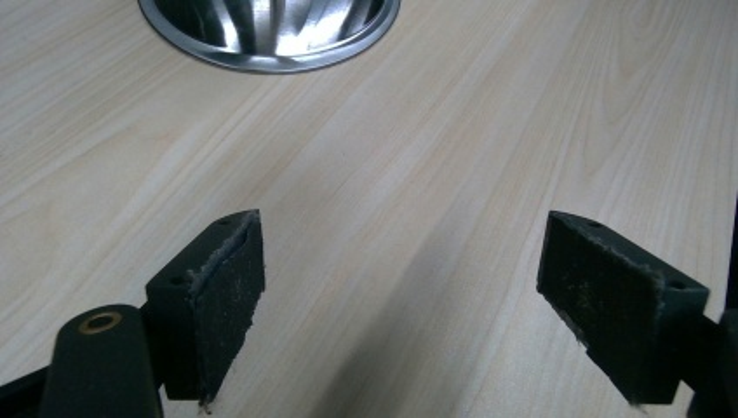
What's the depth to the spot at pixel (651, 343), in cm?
Looking through the camera, the spot at pixel (651, 343) is about 6.0 cm away.

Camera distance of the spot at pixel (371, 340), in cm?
The depth of the spot at pixel (371, 340) is 13.7 cm.

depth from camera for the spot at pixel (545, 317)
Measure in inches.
The distance from the camera to the spot at pixel (545, 317) is 5.8 in.

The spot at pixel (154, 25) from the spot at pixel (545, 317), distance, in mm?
The spot at pixel (154, 25) and the spot at pixel (545, 317) sit about 230 mm from each other.

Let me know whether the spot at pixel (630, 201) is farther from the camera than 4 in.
Yes

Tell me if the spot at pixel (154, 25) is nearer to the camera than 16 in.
Yes

